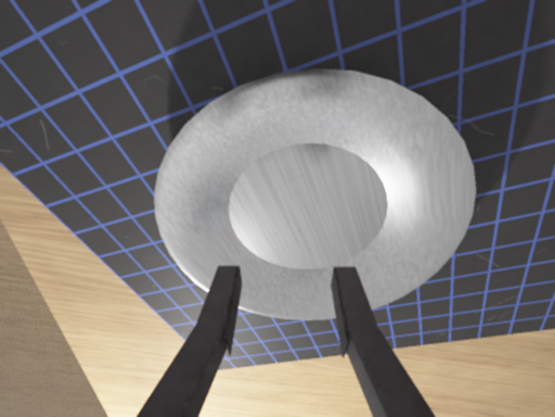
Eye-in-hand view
**Which is the more faraway one, the surface at (124, 390) or the plate located at (315, 190)? Reply in plain English.**
Farther: the surface at (124, 390)

**Roughly how far is the surface at (371, 15) from the plate located at (315, 190) in the actual scene (mm)? Reply in plain English.**
The distance is about 79 millimeters.

**Depth reading at the surface at (188, 29) (mm)? Reply in plain English.**
Maybe 110 millimeters.

